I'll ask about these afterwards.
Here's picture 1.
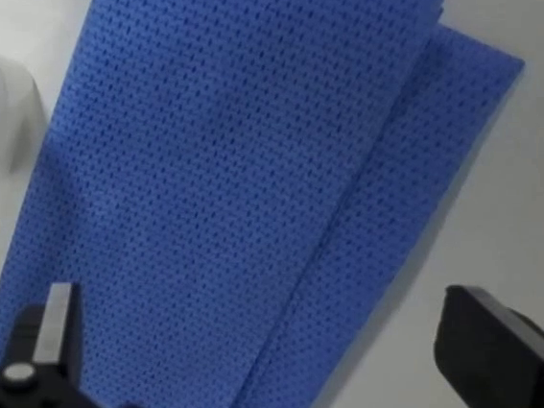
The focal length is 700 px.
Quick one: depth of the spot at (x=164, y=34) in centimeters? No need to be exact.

24

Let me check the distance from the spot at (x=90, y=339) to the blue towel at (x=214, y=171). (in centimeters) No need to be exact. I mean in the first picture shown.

9

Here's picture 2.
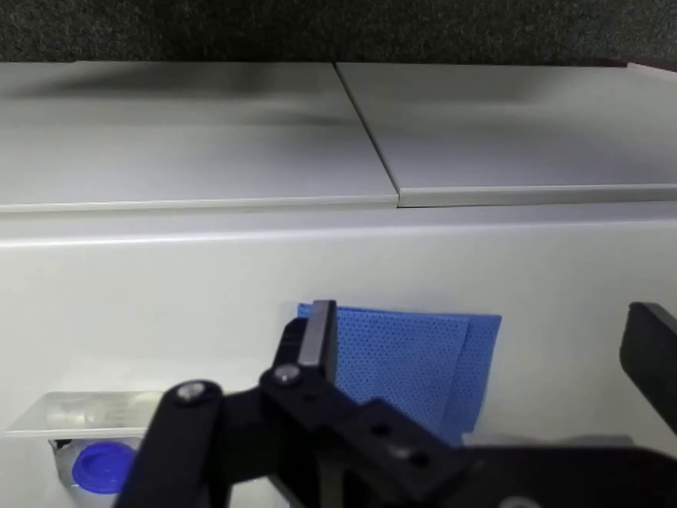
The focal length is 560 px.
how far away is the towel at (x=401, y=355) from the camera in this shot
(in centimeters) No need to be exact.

35

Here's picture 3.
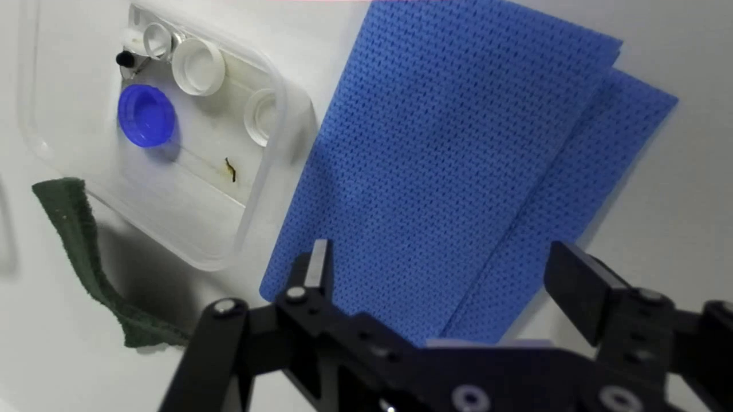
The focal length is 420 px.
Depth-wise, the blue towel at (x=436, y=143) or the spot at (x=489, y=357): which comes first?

spot at (x=489, y=357)

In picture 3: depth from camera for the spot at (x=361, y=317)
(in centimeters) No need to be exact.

10

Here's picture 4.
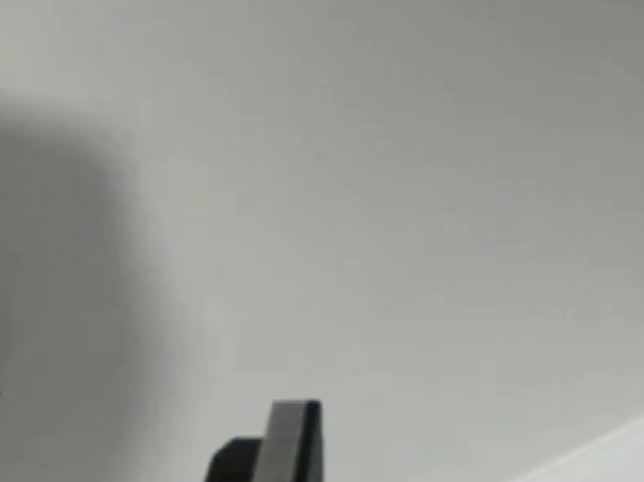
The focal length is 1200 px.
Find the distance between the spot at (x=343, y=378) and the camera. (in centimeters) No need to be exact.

56

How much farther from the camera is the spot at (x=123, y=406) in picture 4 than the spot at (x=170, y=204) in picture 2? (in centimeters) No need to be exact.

16

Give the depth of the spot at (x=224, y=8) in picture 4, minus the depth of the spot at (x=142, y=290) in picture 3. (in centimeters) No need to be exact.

7

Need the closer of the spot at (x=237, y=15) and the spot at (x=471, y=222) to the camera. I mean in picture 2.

spot at (x=471, y=222)

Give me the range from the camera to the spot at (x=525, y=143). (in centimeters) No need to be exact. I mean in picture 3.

19

